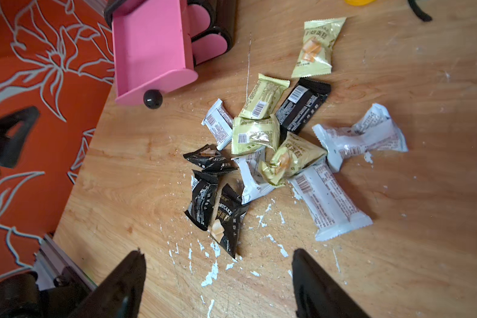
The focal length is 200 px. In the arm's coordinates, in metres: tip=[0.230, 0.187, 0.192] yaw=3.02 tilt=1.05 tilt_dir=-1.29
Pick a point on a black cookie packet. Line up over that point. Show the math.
Black cookie packet: pixel (205, 157)
Going straight down, the gripper lands at: (308, 257)
Offset right in the image ≈ -0.121 m
Offset up in the image ≈ 0.128 m
Image right, in the arm's axes = (cos(yaw), sin(yaw)) = (cos(3.02), sin(3.02)) = (-0.993, 0.121)
Image up, in the arm's axes = (-sin(yaw), cos(yaw)) = (-0.121, -0.993)
Move = offset right · image right + offset up · image up = -0.121 · (-0.993, 0.121) + 0.128 · (-0.121, -0.993) = (0.105, -0.142) m
Goal = tip + move = (0.230, 0.187) + (0.105, -0.142) = (0.335, 0.045) m
Length of the move = √(0.105² + (-0.142)²) = 0.177 m
Already lined up (within 0.02 m)? 0.177 ≥ 0.02, so no
